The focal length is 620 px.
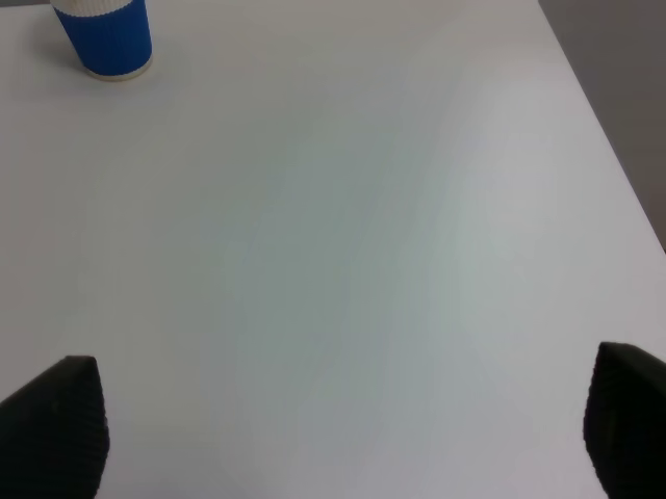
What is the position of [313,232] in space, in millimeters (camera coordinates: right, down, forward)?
(-11, -14, 409)

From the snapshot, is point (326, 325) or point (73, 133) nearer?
point (326, 325)

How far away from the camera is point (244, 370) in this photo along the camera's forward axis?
0.346 m

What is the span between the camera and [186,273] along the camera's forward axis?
388mm

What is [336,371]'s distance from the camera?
0.345 m

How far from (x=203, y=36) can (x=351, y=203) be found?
0.233 m

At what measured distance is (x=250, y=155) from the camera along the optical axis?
1.492 ft

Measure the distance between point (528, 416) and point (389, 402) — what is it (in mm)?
72

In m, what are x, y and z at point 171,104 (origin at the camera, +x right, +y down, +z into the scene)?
(-0.124, -0.116, 0.492)

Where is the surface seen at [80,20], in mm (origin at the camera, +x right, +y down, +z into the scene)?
(-180, -168, 456)

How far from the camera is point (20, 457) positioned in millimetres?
87

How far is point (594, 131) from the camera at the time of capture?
469 mm

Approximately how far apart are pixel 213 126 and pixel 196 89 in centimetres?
4.8

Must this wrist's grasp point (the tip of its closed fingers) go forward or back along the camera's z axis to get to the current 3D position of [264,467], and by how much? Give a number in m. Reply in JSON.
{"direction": "forward", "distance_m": 0.194}

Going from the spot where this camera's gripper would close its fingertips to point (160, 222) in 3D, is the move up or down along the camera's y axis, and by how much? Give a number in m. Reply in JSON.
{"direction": "up", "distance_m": 0.051}

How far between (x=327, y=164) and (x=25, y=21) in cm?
32.6

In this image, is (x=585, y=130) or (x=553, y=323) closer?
(x=553, y=323)

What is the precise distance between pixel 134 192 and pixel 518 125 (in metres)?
0.284

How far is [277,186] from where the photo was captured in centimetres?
43.5

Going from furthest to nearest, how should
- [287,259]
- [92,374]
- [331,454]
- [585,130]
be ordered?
[585,130] → [287,259] → [331,454] → [92,374]

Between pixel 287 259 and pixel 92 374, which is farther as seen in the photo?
pixel 287 259

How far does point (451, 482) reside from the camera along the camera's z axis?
0.308 meters

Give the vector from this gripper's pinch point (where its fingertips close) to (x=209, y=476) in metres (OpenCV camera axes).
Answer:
(-0.064, 0.079, 0.191)

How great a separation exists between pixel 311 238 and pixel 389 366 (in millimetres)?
103

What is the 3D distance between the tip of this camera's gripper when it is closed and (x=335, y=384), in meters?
0.225

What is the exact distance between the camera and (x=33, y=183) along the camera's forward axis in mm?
438

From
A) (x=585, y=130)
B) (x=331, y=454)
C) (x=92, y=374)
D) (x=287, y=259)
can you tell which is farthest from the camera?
(x=585, y=130)
